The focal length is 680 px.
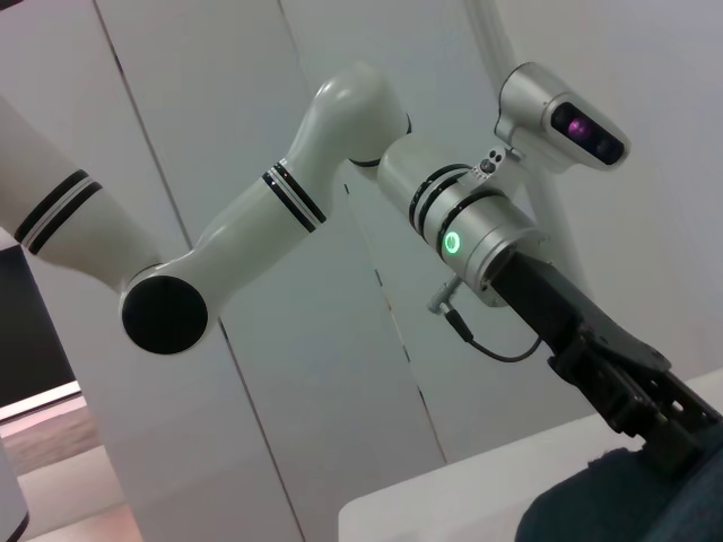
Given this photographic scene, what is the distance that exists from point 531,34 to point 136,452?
1146 millimetres

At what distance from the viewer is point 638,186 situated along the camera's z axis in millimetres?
961

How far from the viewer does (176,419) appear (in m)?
1.478

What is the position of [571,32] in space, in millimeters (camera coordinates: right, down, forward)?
(291, -348, 992)

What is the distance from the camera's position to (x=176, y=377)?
1469 millimetres

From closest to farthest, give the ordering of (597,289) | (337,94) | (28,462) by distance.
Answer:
(337,94) < (597,289) < (28,462)

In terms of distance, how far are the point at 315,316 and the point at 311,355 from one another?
8.5cm

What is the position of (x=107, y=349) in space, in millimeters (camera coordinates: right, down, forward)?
(-550, 160, 1452)

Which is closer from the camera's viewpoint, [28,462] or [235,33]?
[235,33]

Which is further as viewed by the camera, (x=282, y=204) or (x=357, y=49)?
(x=357, y=49)

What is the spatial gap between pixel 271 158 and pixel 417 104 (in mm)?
322

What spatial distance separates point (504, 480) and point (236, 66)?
1014mm

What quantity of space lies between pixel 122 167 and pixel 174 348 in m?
0.934

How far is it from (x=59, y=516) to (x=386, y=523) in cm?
273.3

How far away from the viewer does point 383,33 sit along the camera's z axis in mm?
1348

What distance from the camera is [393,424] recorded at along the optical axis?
1.498m

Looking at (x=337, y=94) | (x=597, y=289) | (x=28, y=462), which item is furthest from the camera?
(x=28, y=462)

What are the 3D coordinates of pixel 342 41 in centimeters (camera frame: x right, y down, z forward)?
(-5.2, -46.3, 136.9)

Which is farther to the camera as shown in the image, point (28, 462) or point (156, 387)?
point (28, 462)

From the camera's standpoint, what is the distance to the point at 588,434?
83.1 cm

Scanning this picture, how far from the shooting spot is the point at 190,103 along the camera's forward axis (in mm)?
1431

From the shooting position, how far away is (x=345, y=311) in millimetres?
1456

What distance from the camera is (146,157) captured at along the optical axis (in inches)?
56.86
